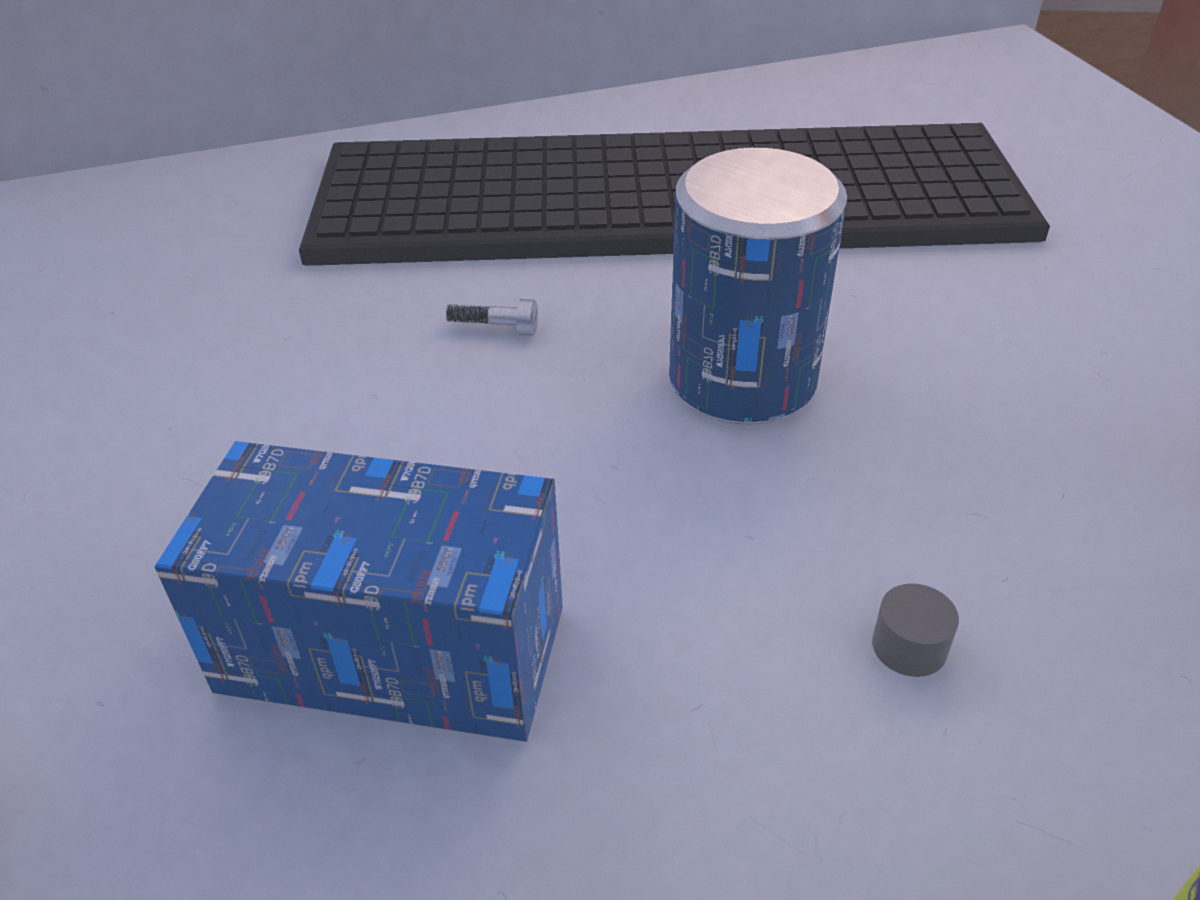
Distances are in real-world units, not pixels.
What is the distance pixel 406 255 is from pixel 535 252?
75 mm

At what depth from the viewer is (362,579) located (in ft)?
1.13

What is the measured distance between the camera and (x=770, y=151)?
0.48 meters

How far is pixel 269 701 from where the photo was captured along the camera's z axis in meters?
0.40

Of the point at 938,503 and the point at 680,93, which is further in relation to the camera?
the point at 680,93

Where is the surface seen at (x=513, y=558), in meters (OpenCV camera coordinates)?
(-0.029, 0.036, 0.351)

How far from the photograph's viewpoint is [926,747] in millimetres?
381

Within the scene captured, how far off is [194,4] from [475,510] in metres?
0.47

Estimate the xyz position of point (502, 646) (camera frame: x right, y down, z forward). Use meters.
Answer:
(-0.032, 0.064, 0.346)

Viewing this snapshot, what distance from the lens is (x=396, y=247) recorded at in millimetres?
609

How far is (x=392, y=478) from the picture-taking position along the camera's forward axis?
38.0cm

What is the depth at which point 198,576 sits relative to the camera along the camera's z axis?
351 mm

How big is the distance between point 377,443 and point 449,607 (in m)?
0.18

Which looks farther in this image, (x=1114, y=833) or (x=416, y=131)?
(x=416, y=131)

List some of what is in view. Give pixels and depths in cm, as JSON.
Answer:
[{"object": "keyboard", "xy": [637, 191], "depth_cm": 64.7}, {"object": "cylinder", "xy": [914, 629], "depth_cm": 39.4}]

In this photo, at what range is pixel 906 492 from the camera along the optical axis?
1.557 feet

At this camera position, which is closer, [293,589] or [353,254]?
[293,589]

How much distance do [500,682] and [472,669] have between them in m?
0.01
